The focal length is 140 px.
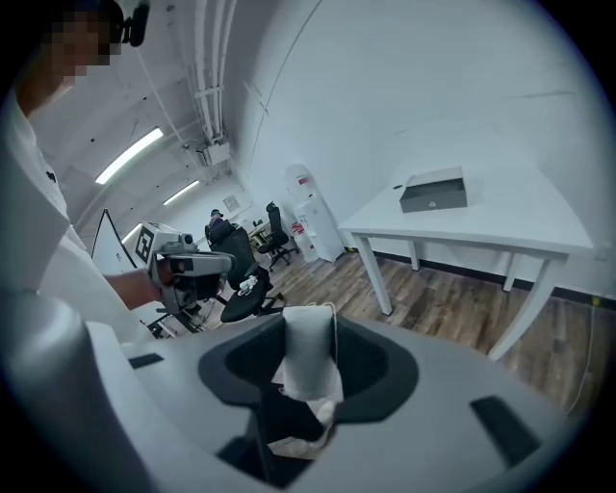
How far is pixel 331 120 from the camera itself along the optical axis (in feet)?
2.98

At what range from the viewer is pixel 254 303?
1.05m

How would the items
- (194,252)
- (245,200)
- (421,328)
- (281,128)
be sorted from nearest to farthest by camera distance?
(194,252), (421,328), (281,128), (245,200)

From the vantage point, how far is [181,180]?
2.75 meters

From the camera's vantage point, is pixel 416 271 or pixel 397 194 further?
pixel 416 271

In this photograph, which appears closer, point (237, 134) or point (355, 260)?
point (355, 260)

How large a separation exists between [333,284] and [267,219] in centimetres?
300.8

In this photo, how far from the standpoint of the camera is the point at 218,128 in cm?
166.8

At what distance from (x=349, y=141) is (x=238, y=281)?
159.1cm

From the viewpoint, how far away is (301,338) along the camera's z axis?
0.311 feet

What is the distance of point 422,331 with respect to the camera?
0.67 metres

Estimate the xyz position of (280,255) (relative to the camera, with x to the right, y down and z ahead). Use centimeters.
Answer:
(-50.8, 18.7, 245.3)

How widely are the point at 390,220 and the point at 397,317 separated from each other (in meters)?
0.73

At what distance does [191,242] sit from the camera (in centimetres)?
24.4

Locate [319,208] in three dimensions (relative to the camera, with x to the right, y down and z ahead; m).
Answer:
(0.098, -0.408, 1.611)

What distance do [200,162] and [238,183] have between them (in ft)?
5.08

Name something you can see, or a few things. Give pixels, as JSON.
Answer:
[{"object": "box", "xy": [435, 191]}]

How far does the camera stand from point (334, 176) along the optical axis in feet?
4.18
